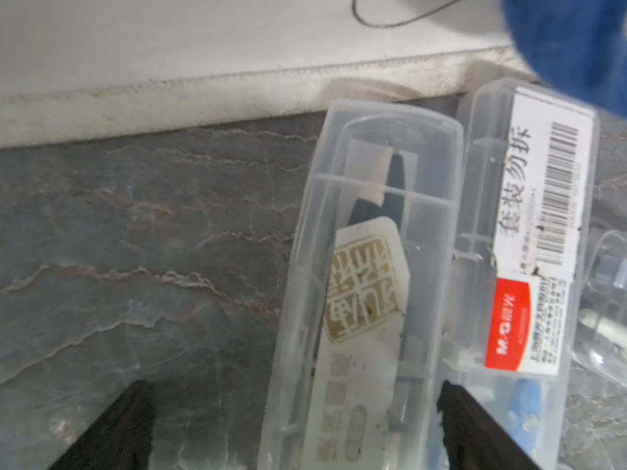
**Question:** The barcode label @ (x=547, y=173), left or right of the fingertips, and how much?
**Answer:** Right by 2.9 in

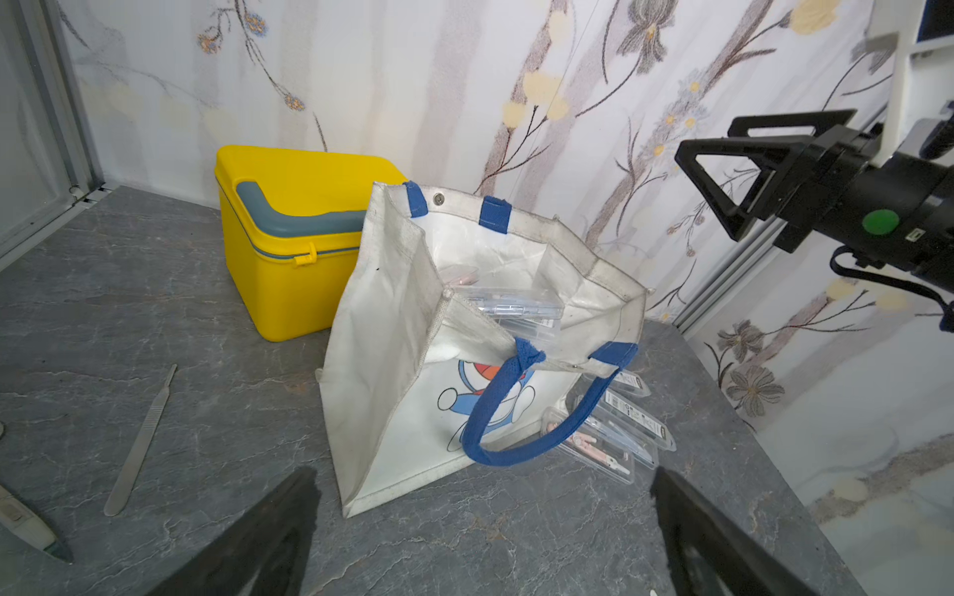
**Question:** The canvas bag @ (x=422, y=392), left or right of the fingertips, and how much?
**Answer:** Left by 2.1 in

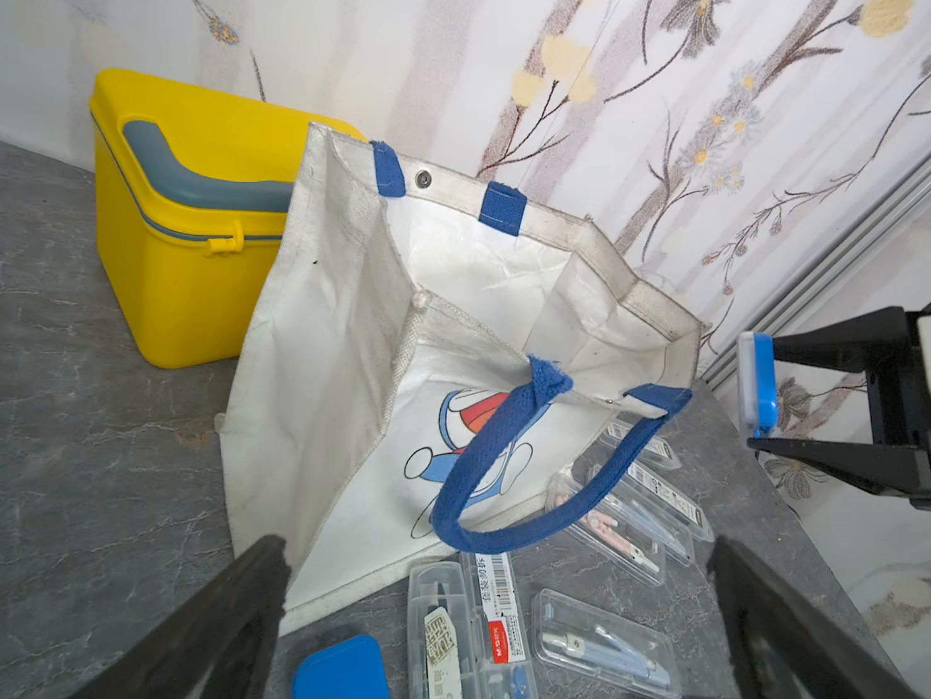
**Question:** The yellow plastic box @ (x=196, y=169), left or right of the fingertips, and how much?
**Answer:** Left by 7.3 in

